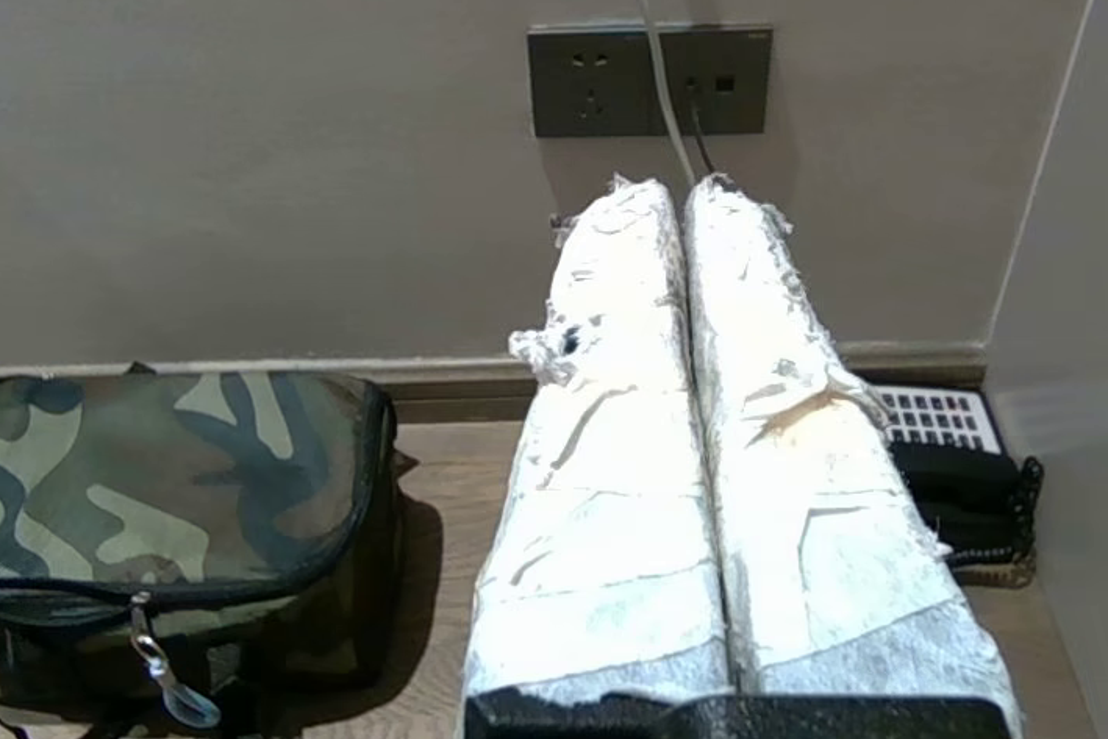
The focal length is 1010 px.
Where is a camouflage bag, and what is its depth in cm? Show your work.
Pixel: (144, 556)
Endpoints: (138, 719), (150, 374)
Apparent size = √((150 - 138)² + (719 - 374)²) = 345 px
Actual size ≈ 25.5 cm
Distance from the camera = focal length · actual size / apparent size = 1010 · 25.5 / 345 = 74.7 cm
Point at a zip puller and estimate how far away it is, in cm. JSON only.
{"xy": [186, 705], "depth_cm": 71.1}
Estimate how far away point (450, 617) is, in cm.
82.3
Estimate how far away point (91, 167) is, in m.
0.80
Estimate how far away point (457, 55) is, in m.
0.73
